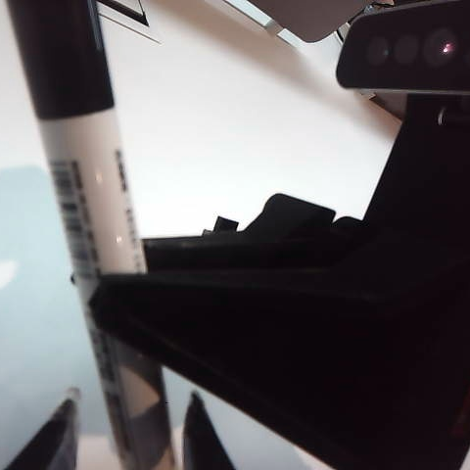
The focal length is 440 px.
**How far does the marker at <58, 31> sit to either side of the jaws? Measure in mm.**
8 millimeters left.

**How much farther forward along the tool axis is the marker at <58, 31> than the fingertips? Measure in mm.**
7 millimeters.

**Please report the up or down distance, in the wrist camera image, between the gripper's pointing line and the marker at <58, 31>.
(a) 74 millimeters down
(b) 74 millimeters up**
(b)

